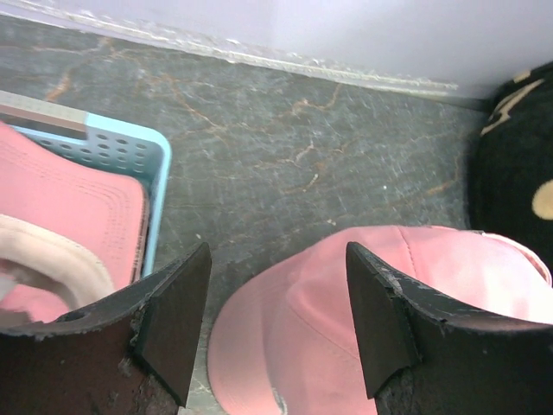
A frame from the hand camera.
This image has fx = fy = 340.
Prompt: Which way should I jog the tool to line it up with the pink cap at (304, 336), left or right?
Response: right

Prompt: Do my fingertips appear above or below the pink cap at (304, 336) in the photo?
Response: above

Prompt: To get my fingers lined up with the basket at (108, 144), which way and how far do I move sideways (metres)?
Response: 0.141 metres left

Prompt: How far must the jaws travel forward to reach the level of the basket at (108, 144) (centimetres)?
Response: 13.8 centimetres

